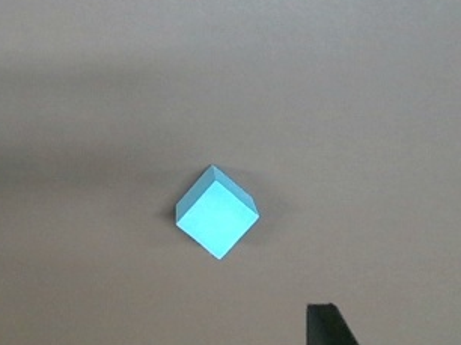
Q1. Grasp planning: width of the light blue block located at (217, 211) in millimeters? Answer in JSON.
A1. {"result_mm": 68}

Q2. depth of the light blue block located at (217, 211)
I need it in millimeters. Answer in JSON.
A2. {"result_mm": 575}

